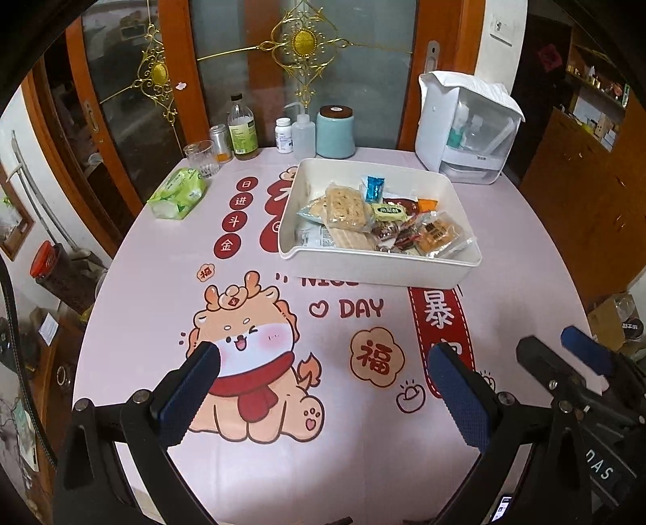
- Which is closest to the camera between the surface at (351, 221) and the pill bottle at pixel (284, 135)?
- the surface at (351, 221)
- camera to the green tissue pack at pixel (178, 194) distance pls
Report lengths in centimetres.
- 48.6 cm
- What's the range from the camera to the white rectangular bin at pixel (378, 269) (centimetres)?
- 35.3 cm
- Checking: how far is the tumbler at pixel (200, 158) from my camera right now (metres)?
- 0.549 m
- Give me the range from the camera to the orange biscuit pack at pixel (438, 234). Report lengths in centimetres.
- 37.2 cm
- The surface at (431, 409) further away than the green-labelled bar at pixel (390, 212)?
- nope
